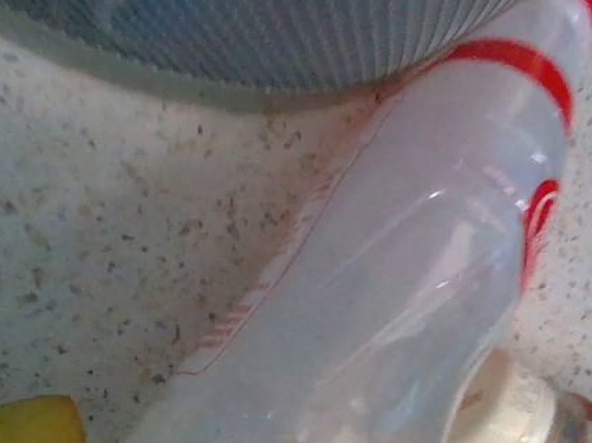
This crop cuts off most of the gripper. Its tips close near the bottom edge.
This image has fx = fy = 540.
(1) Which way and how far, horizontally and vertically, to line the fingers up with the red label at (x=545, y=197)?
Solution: Just 45 mm to the right and 25 mm up.
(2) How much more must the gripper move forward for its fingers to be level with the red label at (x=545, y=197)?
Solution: 44 mm from the fingertips.
